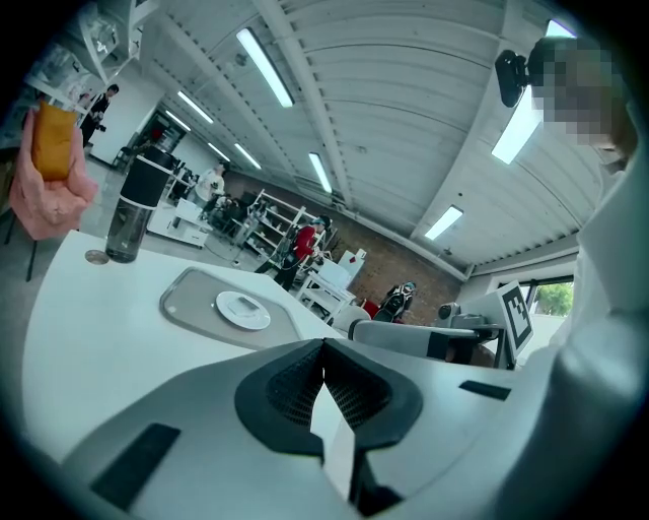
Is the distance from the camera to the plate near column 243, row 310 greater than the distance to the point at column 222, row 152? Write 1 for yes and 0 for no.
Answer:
0
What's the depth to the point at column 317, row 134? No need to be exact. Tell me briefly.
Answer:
Looks like 2.4 meters.
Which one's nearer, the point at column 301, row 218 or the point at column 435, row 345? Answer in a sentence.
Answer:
The point at column 435, row 345 is nearer the lens.
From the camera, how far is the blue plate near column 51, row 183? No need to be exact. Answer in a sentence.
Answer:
This image doesn't seem to have a blue plate in it.
